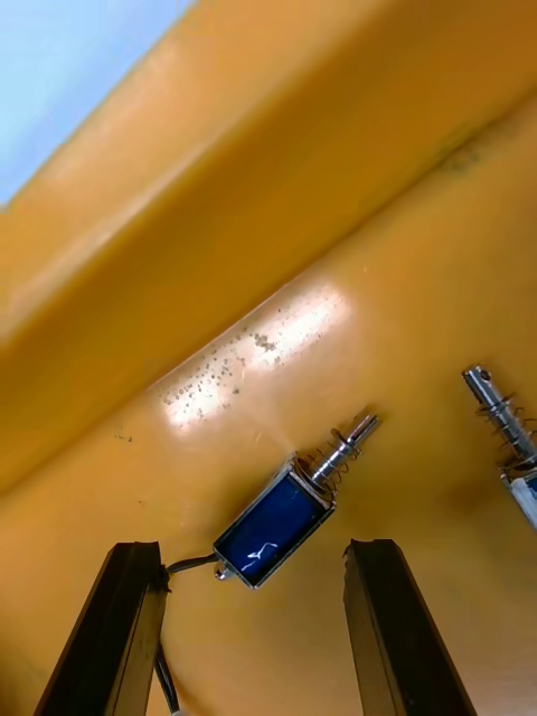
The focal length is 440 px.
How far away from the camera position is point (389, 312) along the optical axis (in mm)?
107

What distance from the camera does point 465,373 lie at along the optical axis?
3.87 inches

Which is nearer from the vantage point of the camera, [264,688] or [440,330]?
[440,330]

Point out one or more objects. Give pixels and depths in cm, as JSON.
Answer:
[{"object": "bin wall", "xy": [224, 214], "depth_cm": 6.3}]

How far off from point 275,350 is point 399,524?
0.177 feet

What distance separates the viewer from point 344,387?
0.366 feet

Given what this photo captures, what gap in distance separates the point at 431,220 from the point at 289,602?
0.11 metres

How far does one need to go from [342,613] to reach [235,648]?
0.117ft

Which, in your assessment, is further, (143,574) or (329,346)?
(329,346)

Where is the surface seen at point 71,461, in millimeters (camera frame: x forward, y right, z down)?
(140, -60, 37)

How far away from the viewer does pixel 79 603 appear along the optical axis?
144mm

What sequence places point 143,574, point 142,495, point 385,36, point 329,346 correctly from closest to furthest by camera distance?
point 385,36
point 143,574
point 329,346
point 142,495

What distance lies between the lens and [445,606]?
0.11 meters

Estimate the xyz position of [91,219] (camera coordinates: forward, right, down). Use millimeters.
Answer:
(53, -20, -15)

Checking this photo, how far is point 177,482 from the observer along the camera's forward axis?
0.422 feet

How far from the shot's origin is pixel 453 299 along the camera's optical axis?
0.335 ft

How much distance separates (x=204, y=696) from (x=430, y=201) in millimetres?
154

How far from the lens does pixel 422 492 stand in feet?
0.35
